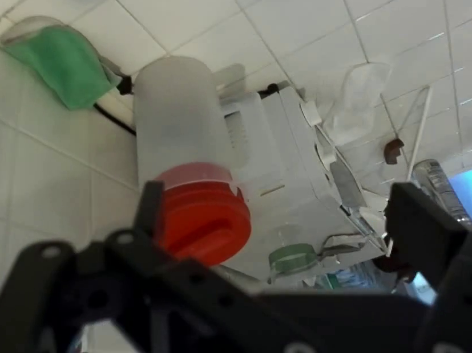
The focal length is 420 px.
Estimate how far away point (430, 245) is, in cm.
13.2
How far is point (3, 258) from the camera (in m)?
0.374
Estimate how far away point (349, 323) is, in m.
0.087
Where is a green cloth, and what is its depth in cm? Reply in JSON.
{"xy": [54, 50], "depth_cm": 48.2}
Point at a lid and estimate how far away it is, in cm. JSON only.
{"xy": [206, 224], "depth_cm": 43.5}
